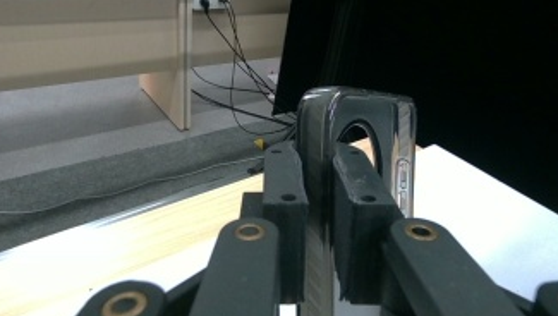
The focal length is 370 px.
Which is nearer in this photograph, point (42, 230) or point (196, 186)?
point (42, 230)

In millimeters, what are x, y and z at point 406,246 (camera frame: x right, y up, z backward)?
(23, -16, -69)

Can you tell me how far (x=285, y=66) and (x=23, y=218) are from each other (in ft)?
3.736

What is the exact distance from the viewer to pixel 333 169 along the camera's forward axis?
99 mm

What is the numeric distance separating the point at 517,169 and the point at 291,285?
48.94 inches

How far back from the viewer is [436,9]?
1.180 meters

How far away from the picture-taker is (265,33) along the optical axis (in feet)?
5.861

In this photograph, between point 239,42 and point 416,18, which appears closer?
point 416,18

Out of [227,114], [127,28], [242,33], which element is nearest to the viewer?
[127,28]

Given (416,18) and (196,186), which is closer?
(416,18)

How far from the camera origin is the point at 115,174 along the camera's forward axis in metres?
1.536

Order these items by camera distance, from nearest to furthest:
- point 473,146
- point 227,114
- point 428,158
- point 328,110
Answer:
point 328,110, point 428,158, point 473,146, point 227,114

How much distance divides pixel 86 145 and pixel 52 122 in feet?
0.925

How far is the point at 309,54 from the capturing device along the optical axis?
1540 mm

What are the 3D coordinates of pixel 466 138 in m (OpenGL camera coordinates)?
(0.613, 0.065, -1.210)

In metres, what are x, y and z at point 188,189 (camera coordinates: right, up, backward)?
(-0.368, -0.128, -1.518)

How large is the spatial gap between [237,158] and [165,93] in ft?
1.776

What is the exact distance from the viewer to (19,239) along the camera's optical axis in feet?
4.034

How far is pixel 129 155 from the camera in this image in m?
1.652

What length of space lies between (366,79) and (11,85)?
1.339 m

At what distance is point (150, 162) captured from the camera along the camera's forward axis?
1631 millimetres

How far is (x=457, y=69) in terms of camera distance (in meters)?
1.177

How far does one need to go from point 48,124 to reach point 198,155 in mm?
760
